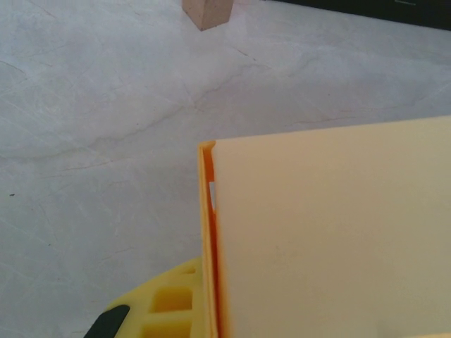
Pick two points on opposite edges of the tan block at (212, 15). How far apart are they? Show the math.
Physical span ≈ 3.5 cm
Edges: (187, 15), (230, 15)
Span in the image = 230 - 187 = 43 px
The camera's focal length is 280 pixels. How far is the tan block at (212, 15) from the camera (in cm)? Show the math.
Depth = focal length · physical span / span in the image = 280 · 3.5 / 43 = 22.8 cm
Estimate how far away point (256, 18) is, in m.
0.247
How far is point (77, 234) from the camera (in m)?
0.157
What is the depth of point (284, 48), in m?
0.239
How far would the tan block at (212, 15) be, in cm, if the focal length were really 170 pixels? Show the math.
Depth = focal length · physical span / span in the image = 170 · 3.5 / 43 = 13.8 cm
